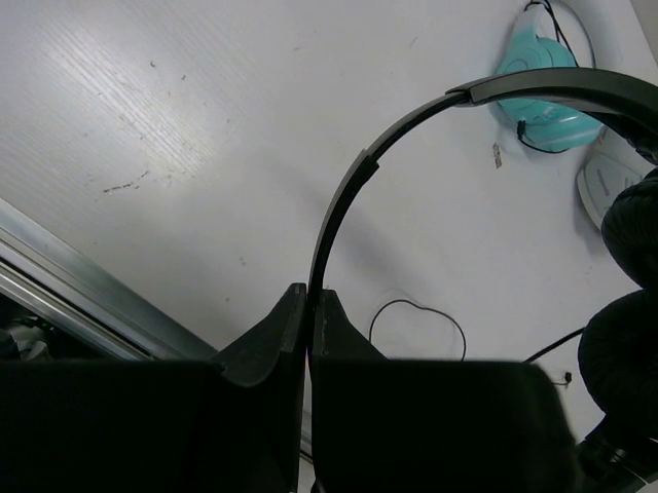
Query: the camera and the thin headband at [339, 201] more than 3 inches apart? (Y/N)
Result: Y
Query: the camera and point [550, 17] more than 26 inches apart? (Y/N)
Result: N
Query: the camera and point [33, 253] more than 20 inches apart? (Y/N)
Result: N
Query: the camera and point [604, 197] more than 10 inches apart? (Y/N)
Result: Y
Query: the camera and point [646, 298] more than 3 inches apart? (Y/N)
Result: Y
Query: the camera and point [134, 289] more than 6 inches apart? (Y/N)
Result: Y
